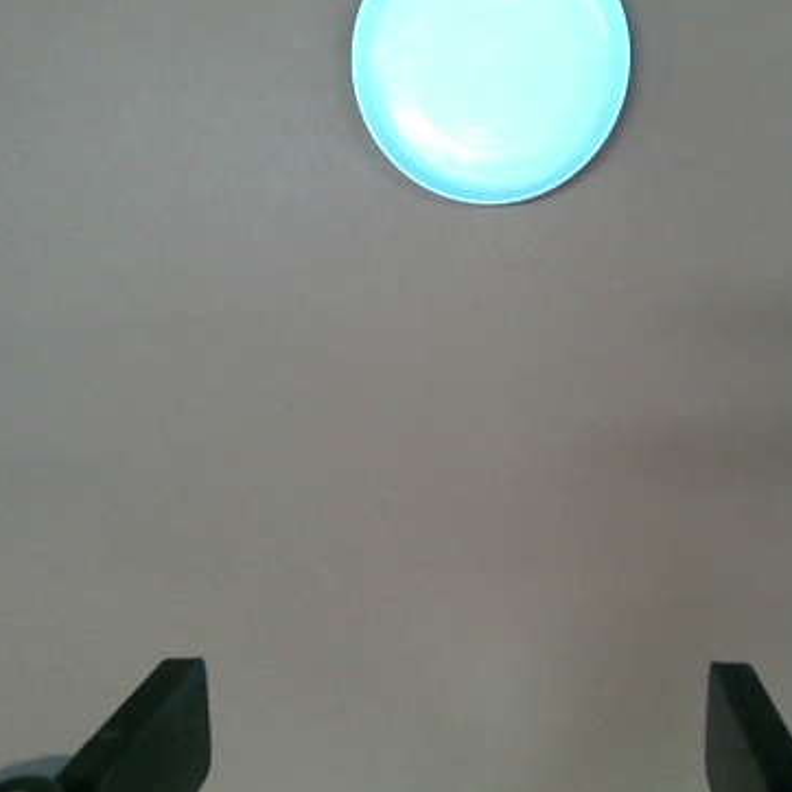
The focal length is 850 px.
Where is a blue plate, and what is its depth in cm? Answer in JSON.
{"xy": [491, 36], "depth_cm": 56.7}
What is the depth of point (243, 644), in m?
0.680
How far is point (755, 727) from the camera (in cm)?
12.6
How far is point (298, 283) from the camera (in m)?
0.616
